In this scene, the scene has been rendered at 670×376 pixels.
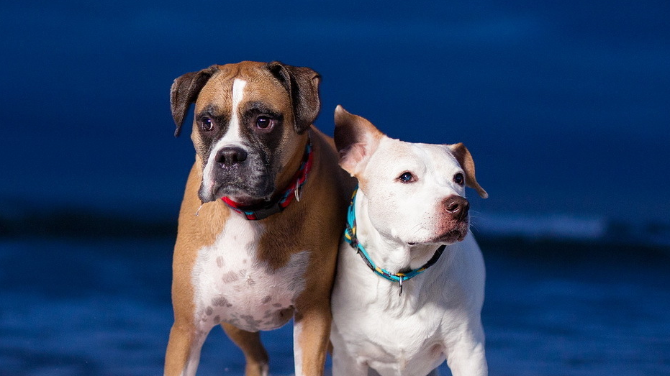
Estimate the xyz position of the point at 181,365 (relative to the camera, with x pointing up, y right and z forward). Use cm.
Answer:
(-76, -66, 402)

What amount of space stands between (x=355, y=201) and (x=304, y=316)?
52cm

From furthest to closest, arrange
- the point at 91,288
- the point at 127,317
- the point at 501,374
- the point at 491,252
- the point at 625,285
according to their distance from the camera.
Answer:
the point at 491,252, the point at 625,285, the point at 91,288, the point at 127,317, the point at 501,374

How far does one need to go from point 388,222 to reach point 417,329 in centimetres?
49

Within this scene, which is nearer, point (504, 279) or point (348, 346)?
point (348, 346)

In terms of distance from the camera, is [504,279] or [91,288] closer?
[91,288]

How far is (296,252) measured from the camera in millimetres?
3900

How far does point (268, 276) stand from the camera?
388cm

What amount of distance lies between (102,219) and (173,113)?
63.6ft

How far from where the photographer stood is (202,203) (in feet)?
12.6

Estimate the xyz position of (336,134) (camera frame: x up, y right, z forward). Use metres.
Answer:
(0.22, 0.00, 3.91)

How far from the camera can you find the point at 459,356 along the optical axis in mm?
3910

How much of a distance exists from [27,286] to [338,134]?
1031 cm

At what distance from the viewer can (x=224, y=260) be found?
3910mm

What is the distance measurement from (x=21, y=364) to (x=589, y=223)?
65.9 ft

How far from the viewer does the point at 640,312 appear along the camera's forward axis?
1292cm

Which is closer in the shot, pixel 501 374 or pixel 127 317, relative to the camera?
pixel 501 374

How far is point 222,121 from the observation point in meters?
3.74

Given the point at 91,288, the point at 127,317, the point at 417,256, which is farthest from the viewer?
the point at 91,288

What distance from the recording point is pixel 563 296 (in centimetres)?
1443

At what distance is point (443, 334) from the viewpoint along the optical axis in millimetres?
3894

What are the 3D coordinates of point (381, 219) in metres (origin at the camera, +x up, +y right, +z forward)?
(-0.12, 0.17, 3.70)

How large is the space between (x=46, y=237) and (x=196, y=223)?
682 inches
